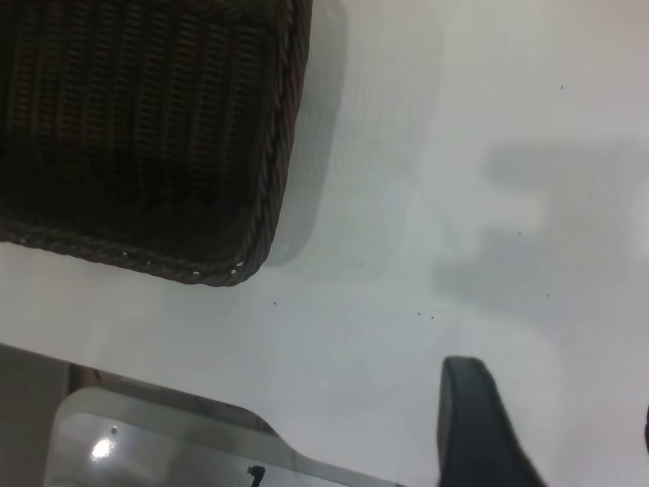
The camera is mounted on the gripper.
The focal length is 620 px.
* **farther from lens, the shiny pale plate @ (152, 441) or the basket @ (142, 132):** The shiny pale plate.
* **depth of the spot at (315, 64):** 44.1 cm.
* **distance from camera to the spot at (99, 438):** 90.3 cm.
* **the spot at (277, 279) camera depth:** 46.1 cm.
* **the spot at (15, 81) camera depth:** 47.7 cm.
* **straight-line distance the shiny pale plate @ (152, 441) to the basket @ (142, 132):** 56.2 cm.
